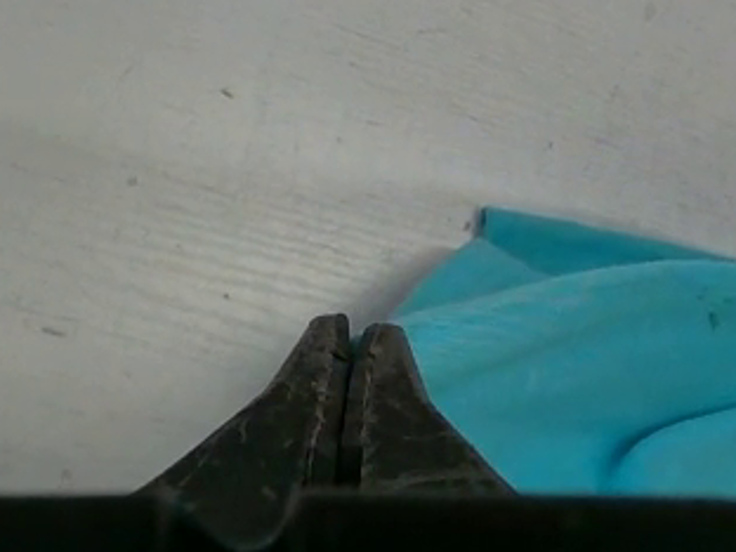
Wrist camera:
1. how far behind the spot at column 300, row 383, depth-wise, is the spot at column 626, row 112?
9.3 inches
2. Let me check the distance from the spot at column 668, row 406 to the spot at column 439, row 123.
5.0 inches
3. Please estimate how far the spot at column 515, row 399 lies from the spot at column 123, row 93.
6.4 inches
4. Please compute the straight-line distance between the spot at column 444, row 461 and the spot at column 300, row 383.
1.2 inches
5. what is distance of the spot at column 123, row 93 to the camera
11.8 inches
6. Compute the depth of the spot at column 444, row 461 in camera coordinates.
3.5 inches
7. How far does the camera sit from the spot at column 515, row 399?
12.0 inches
8. Let me know the depth of the spot at column 439, row 123.
12.9 inches
